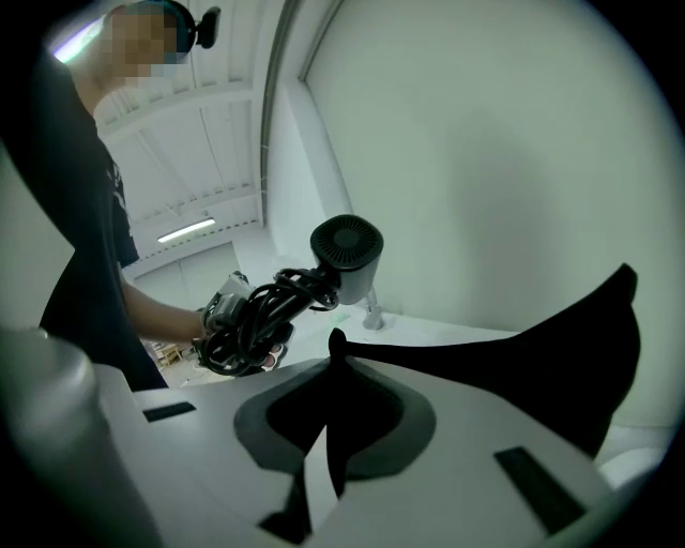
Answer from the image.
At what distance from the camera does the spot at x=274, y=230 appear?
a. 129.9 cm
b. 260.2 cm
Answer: b
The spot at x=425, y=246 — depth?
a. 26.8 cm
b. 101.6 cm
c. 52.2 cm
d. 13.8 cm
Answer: c
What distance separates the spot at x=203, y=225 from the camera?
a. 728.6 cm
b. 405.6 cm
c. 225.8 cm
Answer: c
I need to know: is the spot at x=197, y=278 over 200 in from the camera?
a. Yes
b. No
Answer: b
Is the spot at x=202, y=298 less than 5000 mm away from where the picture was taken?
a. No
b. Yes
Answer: b
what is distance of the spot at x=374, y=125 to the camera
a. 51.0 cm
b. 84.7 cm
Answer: a
